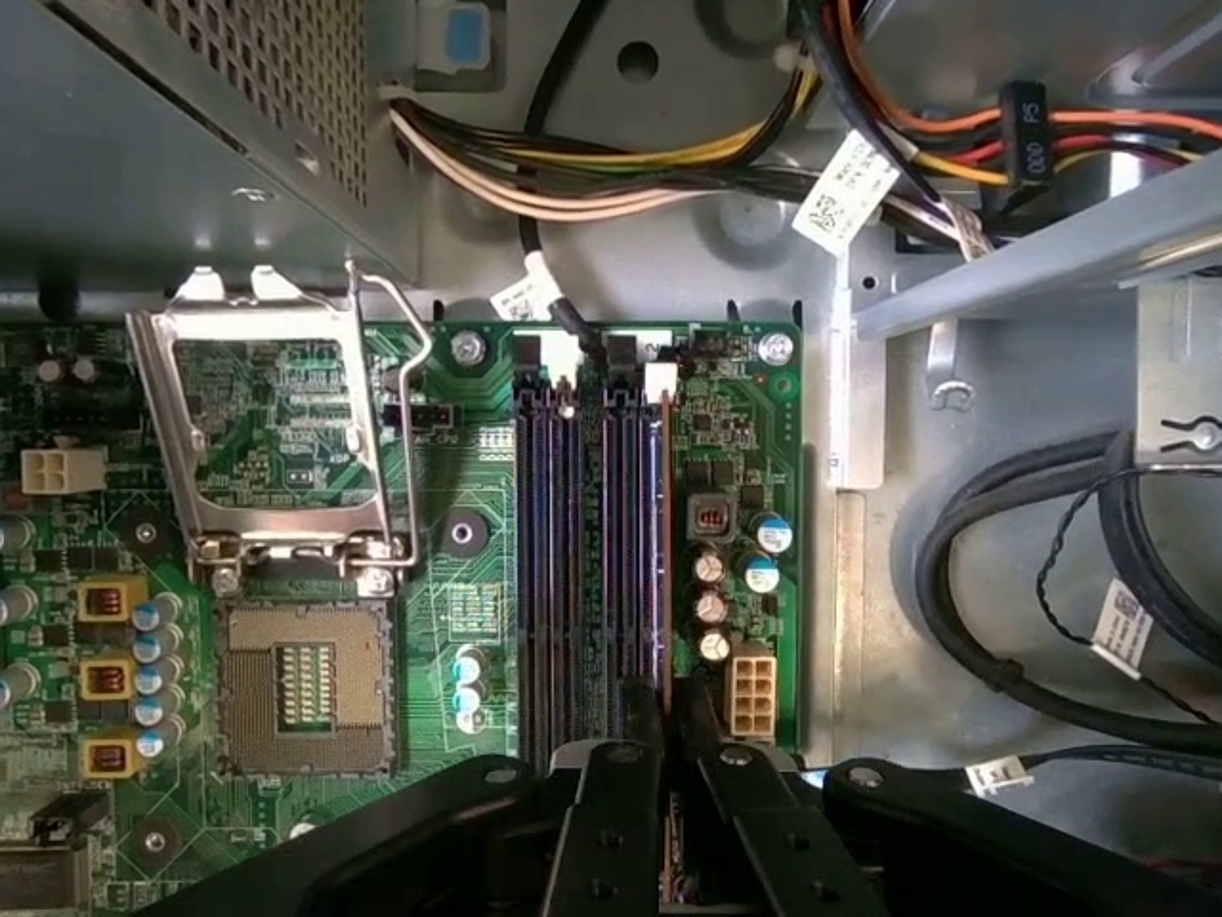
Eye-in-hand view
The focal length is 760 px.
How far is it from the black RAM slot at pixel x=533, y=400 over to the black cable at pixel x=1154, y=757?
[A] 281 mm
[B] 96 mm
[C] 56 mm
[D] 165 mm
[D] 165 mm

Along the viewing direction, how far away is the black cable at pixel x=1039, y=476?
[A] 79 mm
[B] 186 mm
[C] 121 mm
[B] 186 mm

